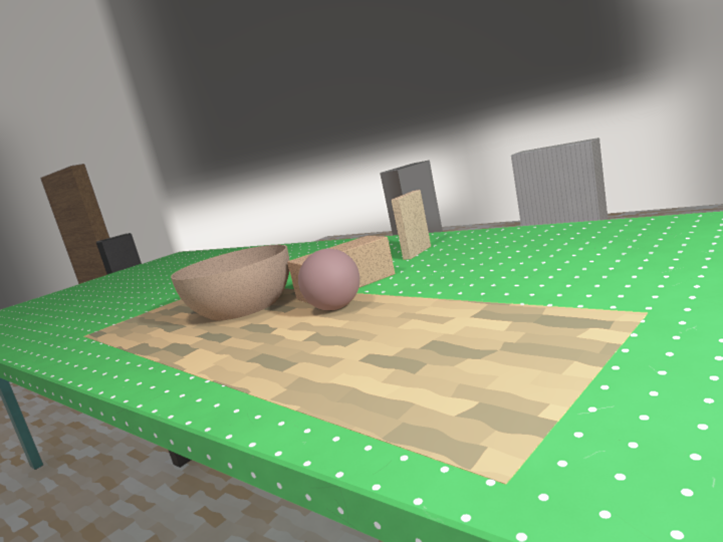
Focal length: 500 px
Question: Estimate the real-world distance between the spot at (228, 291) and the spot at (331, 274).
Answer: about 13.3 cm

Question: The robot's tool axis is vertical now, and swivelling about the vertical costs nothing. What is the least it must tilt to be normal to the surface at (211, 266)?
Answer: about 86 degrees

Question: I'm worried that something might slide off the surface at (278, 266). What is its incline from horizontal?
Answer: about 83 degrees

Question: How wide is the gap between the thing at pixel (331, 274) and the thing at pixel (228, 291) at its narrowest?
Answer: about 5.0 cm

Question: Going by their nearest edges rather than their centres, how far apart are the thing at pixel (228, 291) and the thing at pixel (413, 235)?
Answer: about 15.6 cm

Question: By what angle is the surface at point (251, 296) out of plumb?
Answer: about 28 degrees

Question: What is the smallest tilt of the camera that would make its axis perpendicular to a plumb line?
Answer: about 13 degrees

